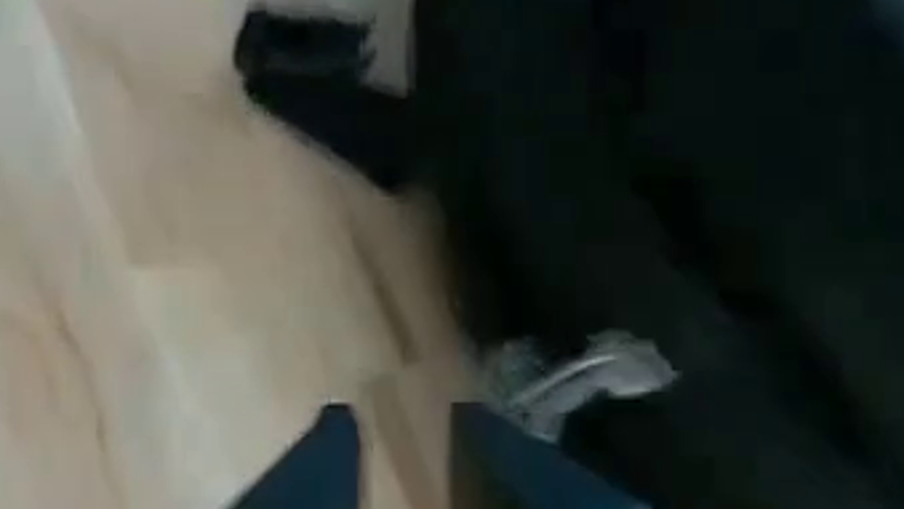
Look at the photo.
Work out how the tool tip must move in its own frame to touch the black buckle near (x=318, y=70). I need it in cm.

The black buckle near (x=318, y=70) is 1.4 cm left, 2.9 cm up and 16.4 cm forward.

